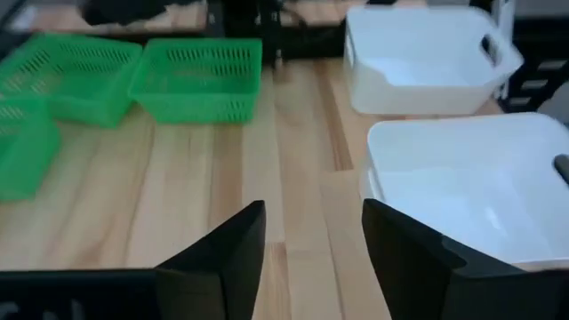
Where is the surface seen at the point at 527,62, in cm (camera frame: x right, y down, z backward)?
(44.7, -18.7, -53.0)

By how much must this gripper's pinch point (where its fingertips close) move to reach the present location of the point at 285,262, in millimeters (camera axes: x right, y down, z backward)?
(-11, 80, -175)

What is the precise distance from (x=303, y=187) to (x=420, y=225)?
0.26 m

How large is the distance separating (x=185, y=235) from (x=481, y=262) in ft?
0.94

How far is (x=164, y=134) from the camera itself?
0.38 meters

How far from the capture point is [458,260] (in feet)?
0.20

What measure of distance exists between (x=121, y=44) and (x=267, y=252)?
36.9cm

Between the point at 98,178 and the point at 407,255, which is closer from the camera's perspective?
the point at 407,255

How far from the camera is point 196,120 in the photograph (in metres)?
0.38

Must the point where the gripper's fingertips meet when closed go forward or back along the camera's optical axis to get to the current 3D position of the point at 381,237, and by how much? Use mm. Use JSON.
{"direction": "back", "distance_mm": 21}

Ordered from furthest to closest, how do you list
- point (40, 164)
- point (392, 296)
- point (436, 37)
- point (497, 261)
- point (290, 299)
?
point (436, 37) → point (40, 164) → point (290, 299) → point (392, 296) → point (497, 261)

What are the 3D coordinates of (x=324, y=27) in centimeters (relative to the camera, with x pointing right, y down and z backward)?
(6.5, -23.5, -49.5)

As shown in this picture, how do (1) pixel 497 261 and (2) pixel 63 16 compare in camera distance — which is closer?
(1) pixel 497 261

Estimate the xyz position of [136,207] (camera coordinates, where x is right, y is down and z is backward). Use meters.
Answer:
(-0.167, 0.049, -0.317)

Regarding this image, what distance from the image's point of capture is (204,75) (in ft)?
1.47

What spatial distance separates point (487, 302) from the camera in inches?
1.91

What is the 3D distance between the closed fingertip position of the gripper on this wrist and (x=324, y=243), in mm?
201

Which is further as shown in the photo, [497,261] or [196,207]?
[196,207]

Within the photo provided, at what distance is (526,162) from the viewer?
324mm

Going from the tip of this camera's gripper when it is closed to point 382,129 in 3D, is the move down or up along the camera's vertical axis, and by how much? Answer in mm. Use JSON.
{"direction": "up", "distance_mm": 54}

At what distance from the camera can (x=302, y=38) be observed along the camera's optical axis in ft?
1.58

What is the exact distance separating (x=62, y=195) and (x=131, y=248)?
0.11 metres

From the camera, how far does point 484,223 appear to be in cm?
31.3

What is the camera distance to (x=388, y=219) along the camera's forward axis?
0.09 m

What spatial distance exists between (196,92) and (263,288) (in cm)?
29.5

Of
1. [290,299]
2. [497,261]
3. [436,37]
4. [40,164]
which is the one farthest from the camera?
[436,37]
